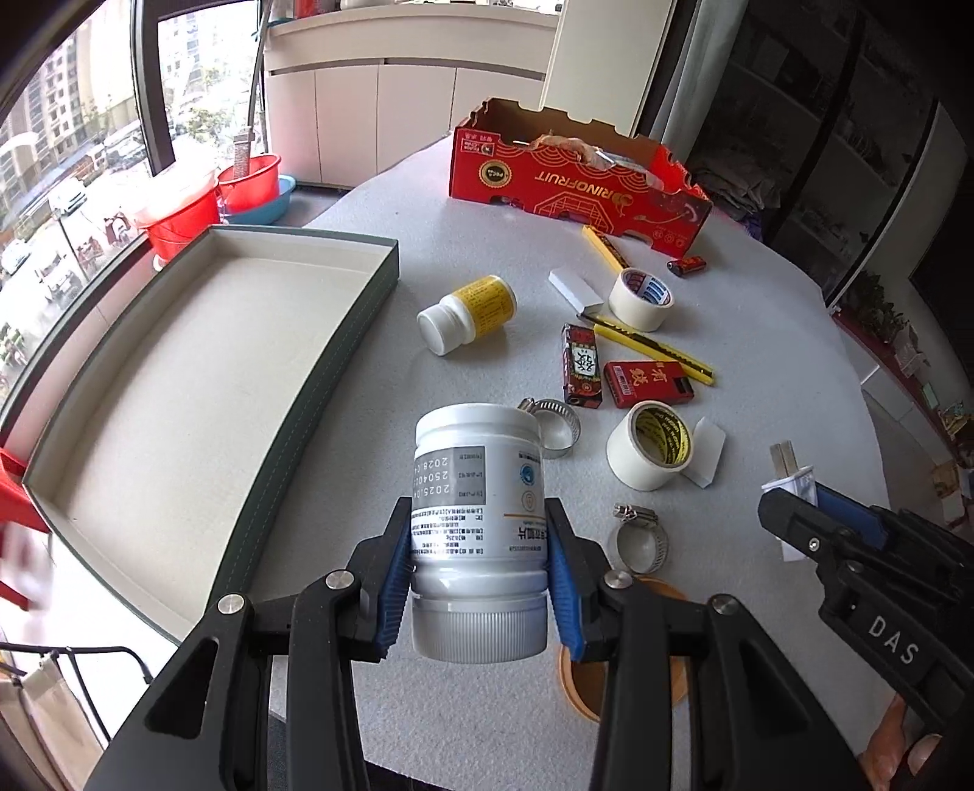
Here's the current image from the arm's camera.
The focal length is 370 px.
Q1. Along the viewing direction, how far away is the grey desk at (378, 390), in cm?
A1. 22.6

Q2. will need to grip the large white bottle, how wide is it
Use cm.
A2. 3.6

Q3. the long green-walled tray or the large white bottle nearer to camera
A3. large white bottle

